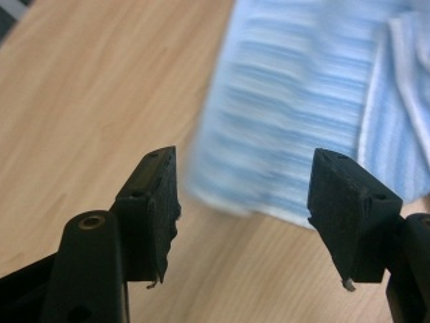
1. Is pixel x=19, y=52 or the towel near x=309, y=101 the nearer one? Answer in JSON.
{"answer": "towel near x=309, y=101"}
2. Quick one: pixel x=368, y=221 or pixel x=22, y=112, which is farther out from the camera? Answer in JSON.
{"answer": "pixel x=22, y=112"}
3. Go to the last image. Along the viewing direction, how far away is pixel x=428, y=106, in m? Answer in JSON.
{"answer_m": 0.222}
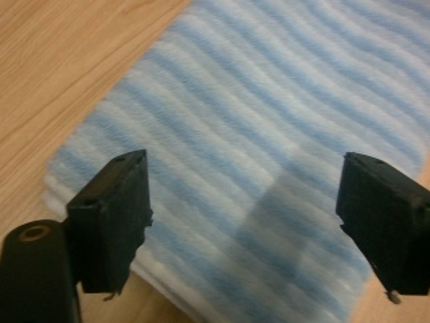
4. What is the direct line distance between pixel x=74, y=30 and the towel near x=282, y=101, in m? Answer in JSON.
{"answer_m": 0.122}
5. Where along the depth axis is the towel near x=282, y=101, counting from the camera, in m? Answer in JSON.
{"answer_m": 0.155}
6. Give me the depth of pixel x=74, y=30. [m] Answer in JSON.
{"answer_m": 0.162}
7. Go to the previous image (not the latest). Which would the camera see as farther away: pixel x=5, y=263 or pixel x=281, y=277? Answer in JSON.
{"answer": "pixel x=5, y=263"}
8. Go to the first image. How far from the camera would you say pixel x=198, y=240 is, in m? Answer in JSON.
{"answer_m": 0.248}
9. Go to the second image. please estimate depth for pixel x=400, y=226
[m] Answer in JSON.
{"answer_m": 0.072}
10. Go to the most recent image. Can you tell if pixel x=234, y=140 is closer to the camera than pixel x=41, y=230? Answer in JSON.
{"answer": false}
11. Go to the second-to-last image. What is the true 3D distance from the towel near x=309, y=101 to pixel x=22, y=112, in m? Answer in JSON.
{"answer_m": 0.295}
